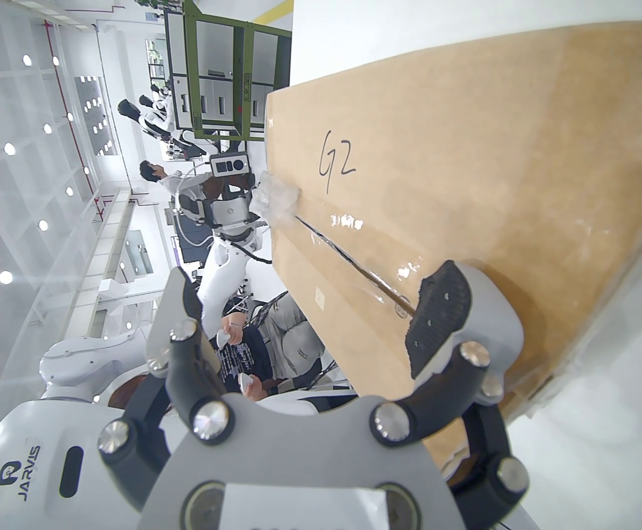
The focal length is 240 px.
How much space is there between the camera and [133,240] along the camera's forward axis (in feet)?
17.782

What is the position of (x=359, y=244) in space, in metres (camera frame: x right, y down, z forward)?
(0.029, -0.007, 0.155)

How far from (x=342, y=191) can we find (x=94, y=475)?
0.525 meters

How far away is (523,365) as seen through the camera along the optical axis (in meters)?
0.078

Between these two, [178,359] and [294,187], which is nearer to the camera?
[178,359]

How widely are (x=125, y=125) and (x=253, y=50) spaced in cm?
527.5

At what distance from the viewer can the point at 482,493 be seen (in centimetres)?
4.9

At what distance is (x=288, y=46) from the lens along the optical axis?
4.900 ft

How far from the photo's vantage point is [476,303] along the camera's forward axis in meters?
0.071

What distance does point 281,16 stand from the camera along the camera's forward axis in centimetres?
178.6

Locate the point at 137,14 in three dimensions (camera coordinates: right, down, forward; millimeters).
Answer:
(-3345, -4539, 4042)

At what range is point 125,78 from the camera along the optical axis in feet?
14.915

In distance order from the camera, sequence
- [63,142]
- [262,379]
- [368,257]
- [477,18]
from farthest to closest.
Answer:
[63,142] → [262,379] → [477,18] → [368,257]

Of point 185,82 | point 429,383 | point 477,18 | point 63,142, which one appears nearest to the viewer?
point 429,383

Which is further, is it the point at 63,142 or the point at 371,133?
the point at 63,142

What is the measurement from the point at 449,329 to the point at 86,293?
651.0 centimetres

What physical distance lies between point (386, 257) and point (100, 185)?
747.1 cm

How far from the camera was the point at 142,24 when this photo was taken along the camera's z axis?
13.621 feet

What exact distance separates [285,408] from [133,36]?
6823mm

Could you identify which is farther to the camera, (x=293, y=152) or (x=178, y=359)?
(x=293, y=152)

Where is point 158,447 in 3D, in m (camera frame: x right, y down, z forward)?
(-0.043, 0.054, 0.062)

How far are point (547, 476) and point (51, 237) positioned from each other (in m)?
6.750

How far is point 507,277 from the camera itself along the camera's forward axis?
7.8cm
